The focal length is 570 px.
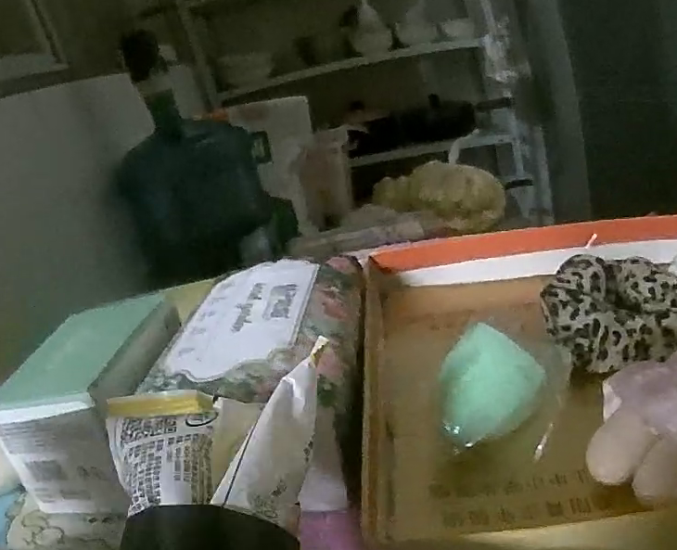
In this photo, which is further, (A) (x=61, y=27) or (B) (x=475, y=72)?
(B) (x=475, y=72)

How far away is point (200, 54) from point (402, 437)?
6.189 ft

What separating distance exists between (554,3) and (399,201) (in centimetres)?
96.0

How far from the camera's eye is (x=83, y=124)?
0.959m

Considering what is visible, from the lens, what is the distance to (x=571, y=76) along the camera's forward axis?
1701 mm

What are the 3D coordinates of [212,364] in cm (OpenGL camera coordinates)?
(-4.7, -3.4, -20.9)

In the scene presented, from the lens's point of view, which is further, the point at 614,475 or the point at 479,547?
the point at 614,475

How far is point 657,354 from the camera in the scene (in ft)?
0.775

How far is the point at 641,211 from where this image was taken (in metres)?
1.857

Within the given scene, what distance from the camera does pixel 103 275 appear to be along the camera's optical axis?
90.2 centimetres

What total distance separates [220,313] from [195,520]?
0.520ft

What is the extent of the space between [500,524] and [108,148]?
1.041 metres

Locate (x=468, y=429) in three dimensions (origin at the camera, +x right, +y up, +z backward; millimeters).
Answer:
(49, -54, -202)

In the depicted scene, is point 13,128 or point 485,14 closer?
point 13,128

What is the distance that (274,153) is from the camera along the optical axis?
1.356m

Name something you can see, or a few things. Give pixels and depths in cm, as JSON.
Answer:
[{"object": "leopard-print scrunchie", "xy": [622, 317], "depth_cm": 25.2}, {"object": "orange-rimmed cardboard tray", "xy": [630, 520], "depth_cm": 13.4}, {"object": "pink scrunchie", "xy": [668, 420], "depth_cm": 16.9}, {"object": "mint-green sponge", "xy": [487, 382], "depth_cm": 20.7}]

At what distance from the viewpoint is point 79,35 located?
1.241m

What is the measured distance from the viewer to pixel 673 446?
162 mm
